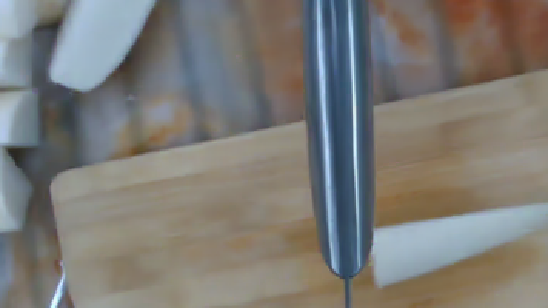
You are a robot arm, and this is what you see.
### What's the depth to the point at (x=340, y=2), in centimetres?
15.9 cm

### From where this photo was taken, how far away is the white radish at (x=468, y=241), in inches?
14.8 in

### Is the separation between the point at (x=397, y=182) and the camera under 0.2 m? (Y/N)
N

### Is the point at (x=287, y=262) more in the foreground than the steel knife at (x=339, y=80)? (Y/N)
N

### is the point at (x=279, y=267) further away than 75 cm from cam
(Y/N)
N

